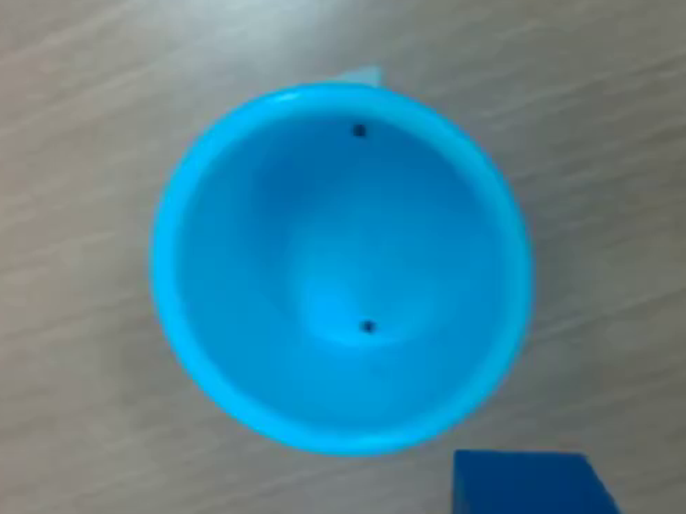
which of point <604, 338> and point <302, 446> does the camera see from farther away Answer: point <604, 338>
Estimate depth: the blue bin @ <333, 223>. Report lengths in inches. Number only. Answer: 11.4
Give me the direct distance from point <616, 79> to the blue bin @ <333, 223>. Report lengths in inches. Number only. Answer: 4.0
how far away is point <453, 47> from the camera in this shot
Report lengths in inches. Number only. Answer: 10.8
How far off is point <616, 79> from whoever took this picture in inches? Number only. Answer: 10.6
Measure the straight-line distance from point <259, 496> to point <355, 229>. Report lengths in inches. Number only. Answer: 4.4
